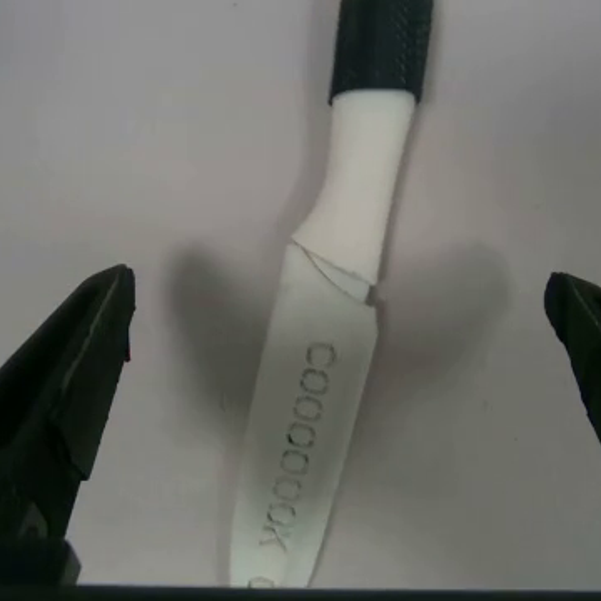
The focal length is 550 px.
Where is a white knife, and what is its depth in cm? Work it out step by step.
Position in the image: (323, 326)
Edges: (280, 281), (368, 301)
Size in the image = sqrt((368 - 280)**2 + (301 - 281)**2) = 90 px
True size ~ 2.7 cm
Distance from the camera = focal length * true size / size in the image = 550 * 2.7 / 90 = 16.5 cm
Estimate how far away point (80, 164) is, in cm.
16.9
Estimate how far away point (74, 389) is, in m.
0.090
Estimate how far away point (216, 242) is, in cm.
16.8
